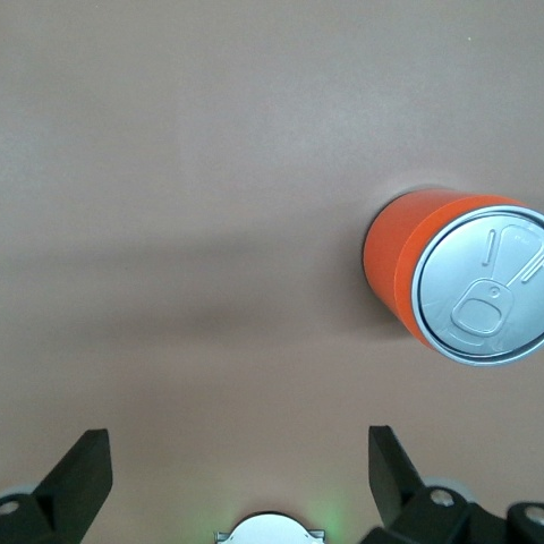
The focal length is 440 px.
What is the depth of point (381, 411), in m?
0.70
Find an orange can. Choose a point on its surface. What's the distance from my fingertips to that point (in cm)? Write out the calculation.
Where the fingertips would meet: at (240, 433), depth ≈ 16.4 cm
Orange can: at (476, 271), depth ≈ 46.3 cm
Forward = object depth − fingertip depth = 46.3 − 16.4 = 29.9 cm
Right of the fingertips ≈ 23.0 cm
Down from the fingertips ≈ -6.2 cm
Straight-line distance = √(forward² + right² + down²) = √(29.9² + 23.0² + (-6.2)²) = 38.2 cm
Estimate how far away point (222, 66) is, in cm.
58.2
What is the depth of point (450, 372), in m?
0.68
